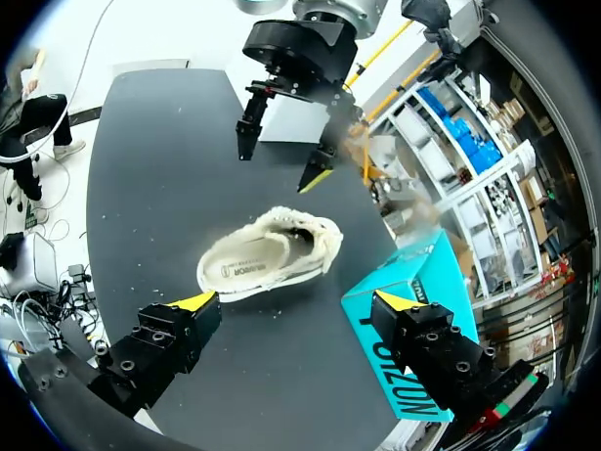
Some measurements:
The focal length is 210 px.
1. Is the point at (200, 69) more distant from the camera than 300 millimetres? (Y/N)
Y
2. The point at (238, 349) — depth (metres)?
0.250 metres
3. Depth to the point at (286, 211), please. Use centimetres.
27.5 centimetres
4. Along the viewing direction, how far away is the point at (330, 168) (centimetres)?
18.9 centimetres
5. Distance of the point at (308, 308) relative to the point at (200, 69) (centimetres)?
74.1 centimetres
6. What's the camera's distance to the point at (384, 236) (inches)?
21.7 inches
